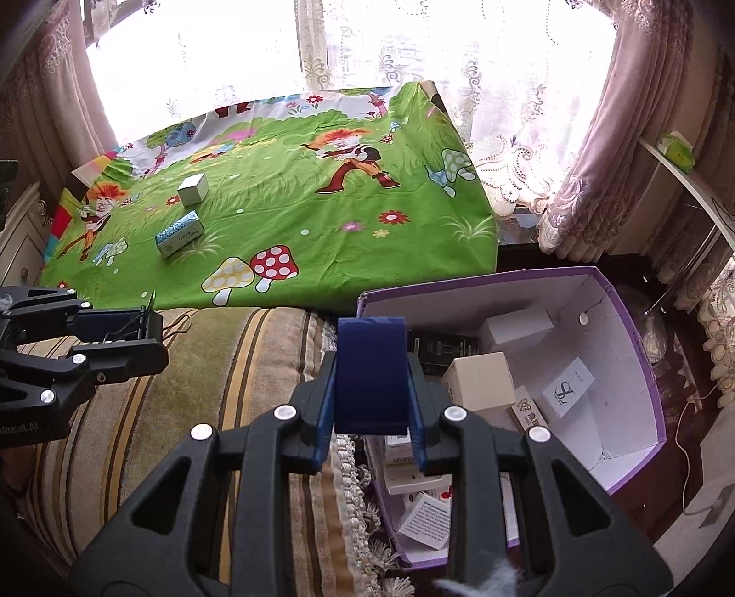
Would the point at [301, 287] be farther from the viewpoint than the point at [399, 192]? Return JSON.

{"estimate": false}

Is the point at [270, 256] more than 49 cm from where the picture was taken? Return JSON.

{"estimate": false}

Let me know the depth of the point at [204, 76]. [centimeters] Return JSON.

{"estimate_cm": 51.8}

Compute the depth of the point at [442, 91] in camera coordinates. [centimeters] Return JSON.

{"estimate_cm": 65.5}

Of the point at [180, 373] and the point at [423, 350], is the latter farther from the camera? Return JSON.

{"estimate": true}

